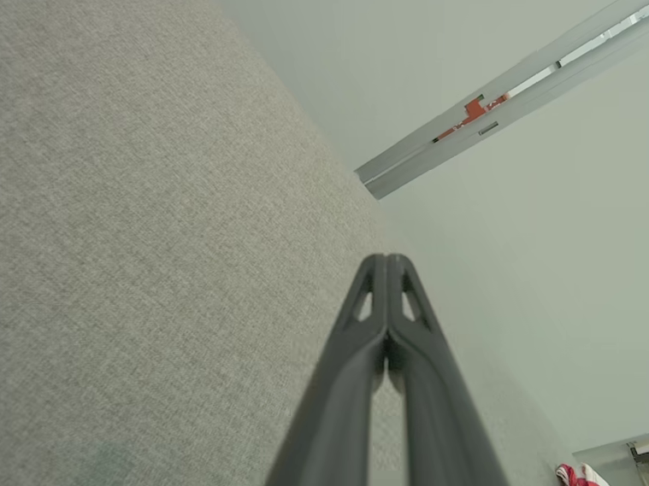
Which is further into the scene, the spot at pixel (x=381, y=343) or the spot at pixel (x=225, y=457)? The spot at pixel (x=225, y=457).
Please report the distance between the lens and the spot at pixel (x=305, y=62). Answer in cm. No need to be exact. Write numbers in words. Seventy centimetres.
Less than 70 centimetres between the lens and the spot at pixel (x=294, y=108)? Yes.
